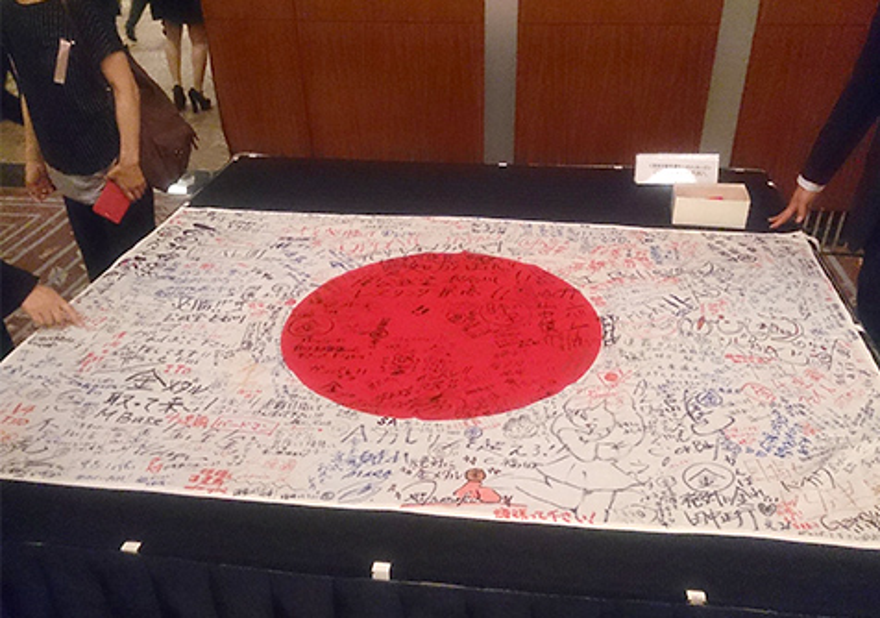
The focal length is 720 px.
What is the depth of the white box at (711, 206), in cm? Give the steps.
Edge pixels: (671, 204), (750, 207)
Real span ≈ 19.0 cm
Span in the image = √((750 - 671)² + (207 - 204)²) = 79 px
Depth = focal length × real span / span in the image = 720 × 19.0 / 79 = 173.2 cm
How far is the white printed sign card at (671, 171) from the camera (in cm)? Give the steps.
Edge pixels: (634, 169), (719, 170)
Real span ≈ 22.2 cm
Span in the image = √((719 - 634)² + (170 - 169)²) = 85 px
Depth = focal length × real span / span in the image = 720 × 22.2 / 85 = 188.0 cm
